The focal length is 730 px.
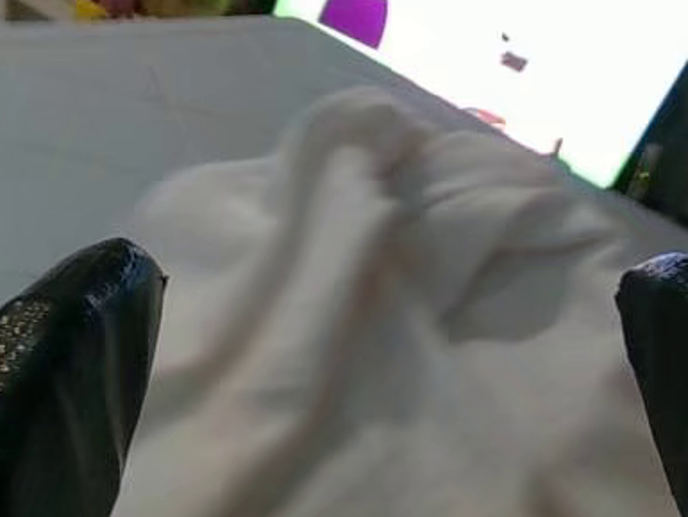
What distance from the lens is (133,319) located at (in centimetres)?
8.9

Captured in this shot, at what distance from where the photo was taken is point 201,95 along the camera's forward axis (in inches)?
19.58

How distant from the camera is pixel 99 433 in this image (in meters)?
0.078

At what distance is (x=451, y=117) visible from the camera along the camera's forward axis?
0.677 m

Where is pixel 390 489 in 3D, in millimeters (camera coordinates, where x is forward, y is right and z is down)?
(229, 14, 72)

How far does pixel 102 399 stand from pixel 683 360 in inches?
2.66

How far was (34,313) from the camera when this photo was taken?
0.246 feet

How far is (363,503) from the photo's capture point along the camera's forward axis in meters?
0.221

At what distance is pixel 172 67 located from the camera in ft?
1.730

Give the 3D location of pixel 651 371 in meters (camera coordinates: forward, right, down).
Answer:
(0.098, 0.041, 0.015)

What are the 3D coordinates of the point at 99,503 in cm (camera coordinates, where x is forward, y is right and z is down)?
(7.9, -2.7, 2.7)

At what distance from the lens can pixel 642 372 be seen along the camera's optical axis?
0.331ft

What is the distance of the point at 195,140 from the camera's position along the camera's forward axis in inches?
16.85
